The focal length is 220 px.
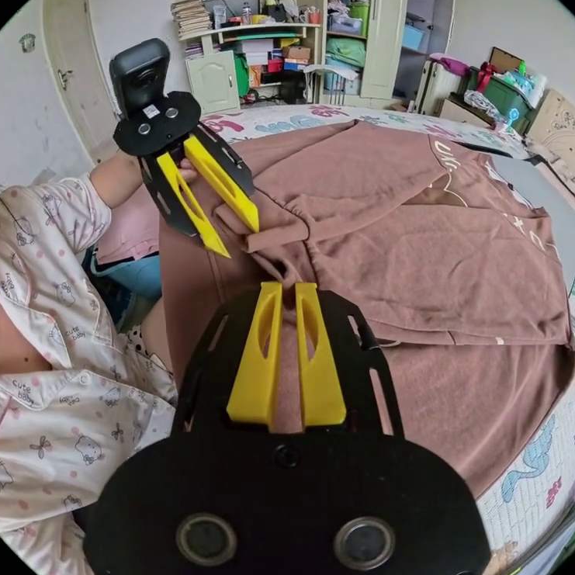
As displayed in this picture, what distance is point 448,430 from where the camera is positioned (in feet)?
0.52

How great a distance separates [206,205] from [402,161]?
0.40 metres

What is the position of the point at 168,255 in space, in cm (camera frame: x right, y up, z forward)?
(-16.0, 4.3, 27.0)

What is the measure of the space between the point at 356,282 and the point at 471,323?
15.3 cm

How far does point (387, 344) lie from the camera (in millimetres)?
207

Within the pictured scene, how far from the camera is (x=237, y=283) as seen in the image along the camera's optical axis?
0.24 meters

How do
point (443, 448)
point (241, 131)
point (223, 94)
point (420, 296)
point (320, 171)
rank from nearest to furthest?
point (443, 448), point (420, 296), point (320, 171), point (241, 131), point (223, 94)

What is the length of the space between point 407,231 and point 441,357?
174 mm

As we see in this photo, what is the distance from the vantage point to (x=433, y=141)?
47.8cm

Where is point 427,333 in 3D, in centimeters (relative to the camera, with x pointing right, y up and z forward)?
(15.0, -4.9, 20.6)

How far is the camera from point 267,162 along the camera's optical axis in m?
0.37

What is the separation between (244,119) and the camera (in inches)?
22.67

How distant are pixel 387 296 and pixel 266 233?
15.5 centimetres

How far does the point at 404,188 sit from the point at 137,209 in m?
0.75

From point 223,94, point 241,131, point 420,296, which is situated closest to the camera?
point 420,296

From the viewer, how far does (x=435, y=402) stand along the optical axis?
0.571 feet

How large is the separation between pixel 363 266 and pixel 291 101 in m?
3.12

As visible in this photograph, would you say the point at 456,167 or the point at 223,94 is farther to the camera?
the point at 223,94

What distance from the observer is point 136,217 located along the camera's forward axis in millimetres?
608

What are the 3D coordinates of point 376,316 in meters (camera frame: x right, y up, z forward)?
(0.092, -0.030, 0.215)

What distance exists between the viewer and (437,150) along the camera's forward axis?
0.44m

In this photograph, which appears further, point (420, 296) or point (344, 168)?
point (344, 168)
